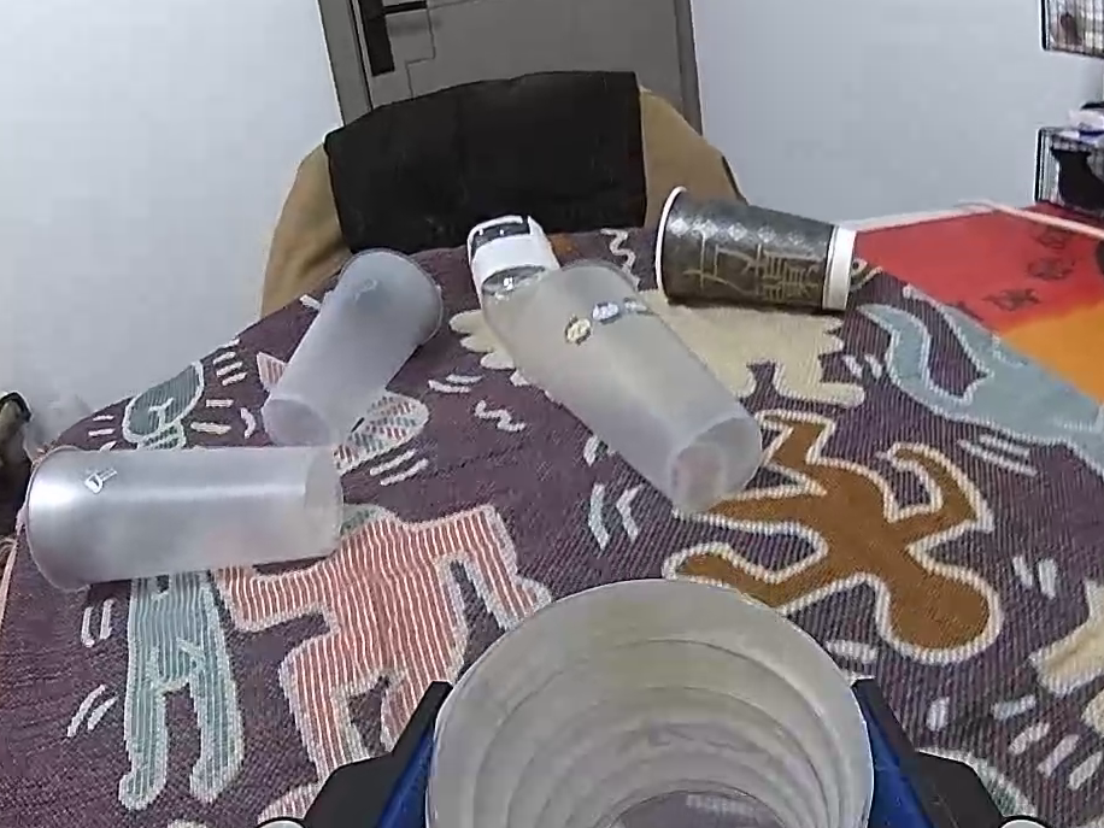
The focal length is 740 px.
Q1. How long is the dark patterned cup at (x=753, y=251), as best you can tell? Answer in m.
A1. 0.138 metres

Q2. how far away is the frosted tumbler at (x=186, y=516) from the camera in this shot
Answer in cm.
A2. 33.6 centimetres

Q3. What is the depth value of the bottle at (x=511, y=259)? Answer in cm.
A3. 49.6 centimetres

